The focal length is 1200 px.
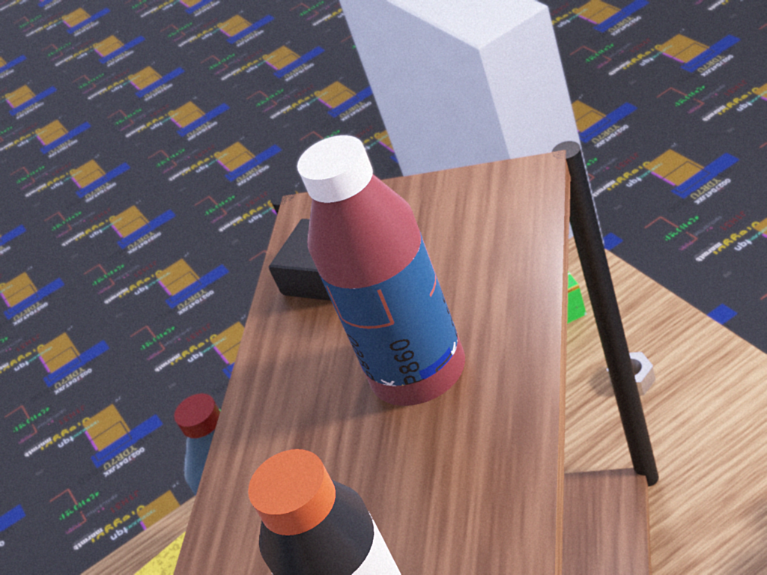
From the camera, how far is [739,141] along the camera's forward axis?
2455mm

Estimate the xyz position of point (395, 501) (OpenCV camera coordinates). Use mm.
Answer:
(6, 98, 550)

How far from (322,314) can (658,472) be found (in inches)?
14.19

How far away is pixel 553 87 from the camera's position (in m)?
2.084

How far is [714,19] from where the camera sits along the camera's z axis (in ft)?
9.181

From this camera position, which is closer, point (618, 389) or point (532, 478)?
point (532, 478)

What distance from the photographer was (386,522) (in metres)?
0.542

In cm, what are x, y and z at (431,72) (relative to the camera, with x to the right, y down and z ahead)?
(8.8, -39.2, 219.0)

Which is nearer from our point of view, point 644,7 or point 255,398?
point 255,398

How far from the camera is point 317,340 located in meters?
0.646

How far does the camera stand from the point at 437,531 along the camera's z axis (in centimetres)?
53.0

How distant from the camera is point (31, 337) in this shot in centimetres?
269.3

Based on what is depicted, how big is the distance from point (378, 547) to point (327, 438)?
12.9 centimetres

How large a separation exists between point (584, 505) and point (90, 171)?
248.6 cm

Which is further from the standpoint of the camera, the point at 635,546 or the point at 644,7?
the point at 644,7

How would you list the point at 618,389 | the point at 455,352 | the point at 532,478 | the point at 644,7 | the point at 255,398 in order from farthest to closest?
the point at 644,7 → the point at 618,389 → the point at 255,398 → the point at 455,352 → the point at 532,478

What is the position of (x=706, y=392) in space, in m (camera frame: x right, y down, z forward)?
(0.255, 0.083, 0.946)

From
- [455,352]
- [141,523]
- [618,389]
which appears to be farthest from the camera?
[141,523]

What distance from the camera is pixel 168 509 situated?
85.94 inches

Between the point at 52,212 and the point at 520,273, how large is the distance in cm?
259.6

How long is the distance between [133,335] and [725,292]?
48.62 inches

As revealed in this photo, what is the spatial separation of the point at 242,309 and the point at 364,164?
2.046 m

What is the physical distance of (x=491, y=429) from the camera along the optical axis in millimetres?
564
